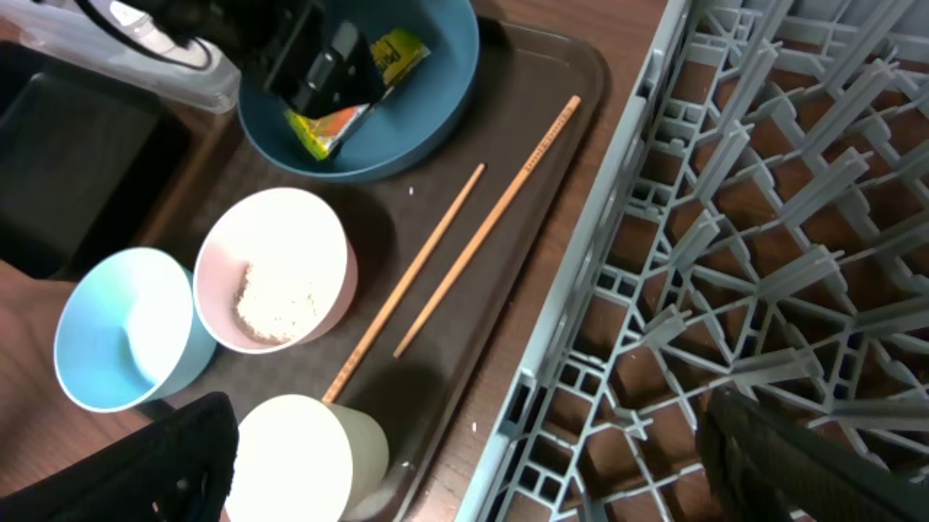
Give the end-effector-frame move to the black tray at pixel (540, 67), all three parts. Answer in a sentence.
Go 2.5 inches to the right, 2.1 inches up and 13.5 inches forward.
